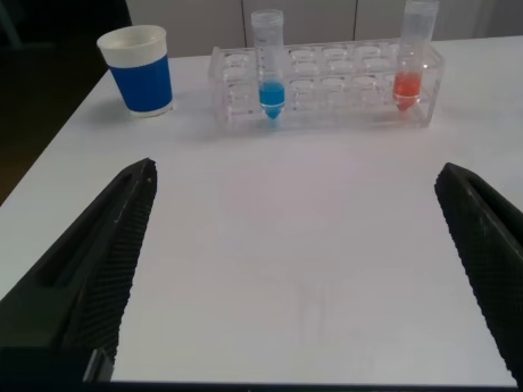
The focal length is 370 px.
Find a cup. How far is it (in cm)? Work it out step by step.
Pixel: (146, 72)
Edges: (130, 26), (139, 115)
Apparent size = sqrt((139 - 130)^2 + (115 - 26)^2) = 89 px
Actual size ≈ 10.7 cm
Distance = focal length * actual size / apparent size = 370 * 10.7 / 89 = 44.5 cm
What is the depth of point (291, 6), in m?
1.291
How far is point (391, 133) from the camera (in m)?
0.401
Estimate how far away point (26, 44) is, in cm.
299.2
